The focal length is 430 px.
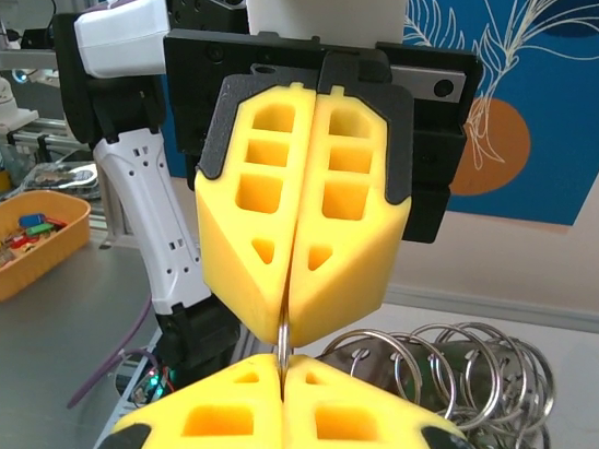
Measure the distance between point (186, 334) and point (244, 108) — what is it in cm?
37.7

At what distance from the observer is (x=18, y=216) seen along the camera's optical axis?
770mm

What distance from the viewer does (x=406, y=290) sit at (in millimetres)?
779

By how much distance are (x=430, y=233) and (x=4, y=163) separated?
293.6cm

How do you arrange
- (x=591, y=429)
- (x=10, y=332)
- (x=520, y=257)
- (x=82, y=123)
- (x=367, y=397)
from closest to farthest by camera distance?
(x=367, y=397) → (x=82, y=123) → (x=591, y=429) → (x=10, y=332) → (x=520, y=257)

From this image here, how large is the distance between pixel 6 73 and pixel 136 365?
106.2 centimetres

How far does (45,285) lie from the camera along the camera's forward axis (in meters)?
0.668

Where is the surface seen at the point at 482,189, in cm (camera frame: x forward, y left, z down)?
(69.6, -29.1, -5.6)

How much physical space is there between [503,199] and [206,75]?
0.670 metres

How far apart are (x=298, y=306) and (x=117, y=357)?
0.551 m

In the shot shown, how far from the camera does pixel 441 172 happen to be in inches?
5.89

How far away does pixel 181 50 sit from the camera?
0.129 metres

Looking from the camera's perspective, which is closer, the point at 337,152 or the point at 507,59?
the point at 337,152

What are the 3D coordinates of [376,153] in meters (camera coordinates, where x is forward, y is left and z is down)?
(0.104, -0.018, -0.017)

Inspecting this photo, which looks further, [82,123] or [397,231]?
[82,123]

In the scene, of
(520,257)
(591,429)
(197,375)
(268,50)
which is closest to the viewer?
(268,50)

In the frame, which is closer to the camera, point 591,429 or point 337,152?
point 337,152

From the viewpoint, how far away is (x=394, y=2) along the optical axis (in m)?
0.132

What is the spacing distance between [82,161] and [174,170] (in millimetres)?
409

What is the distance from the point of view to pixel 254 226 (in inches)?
3.58

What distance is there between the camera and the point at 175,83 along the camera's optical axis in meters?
0.135

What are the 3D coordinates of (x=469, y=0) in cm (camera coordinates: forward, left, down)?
(56.2, -22.0, -29.0)

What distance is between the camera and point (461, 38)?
586mm
